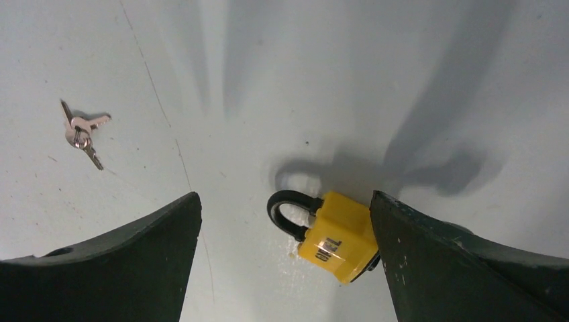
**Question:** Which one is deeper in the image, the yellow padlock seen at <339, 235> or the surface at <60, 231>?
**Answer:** surface at <60, 231>

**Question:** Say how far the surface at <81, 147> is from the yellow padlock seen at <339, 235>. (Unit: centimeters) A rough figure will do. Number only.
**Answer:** 19

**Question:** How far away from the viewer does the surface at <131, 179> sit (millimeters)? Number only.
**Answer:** 212

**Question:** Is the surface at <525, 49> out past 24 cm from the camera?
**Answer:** Nope

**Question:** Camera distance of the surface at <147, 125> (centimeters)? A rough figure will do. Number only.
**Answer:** 18

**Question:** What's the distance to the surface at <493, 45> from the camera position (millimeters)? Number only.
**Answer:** 108

